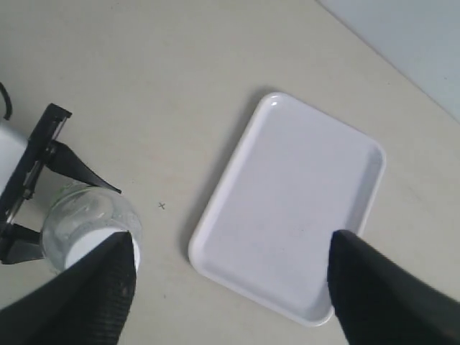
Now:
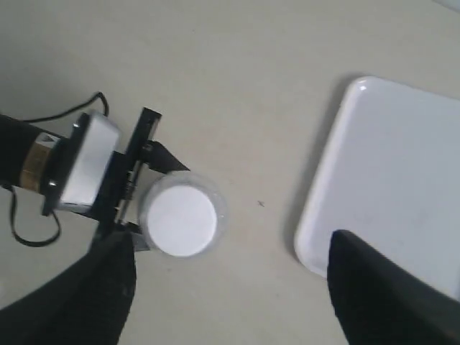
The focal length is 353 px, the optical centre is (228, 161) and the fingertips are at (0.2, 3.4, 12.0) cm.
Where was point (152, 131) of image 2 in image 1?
[57, 130]
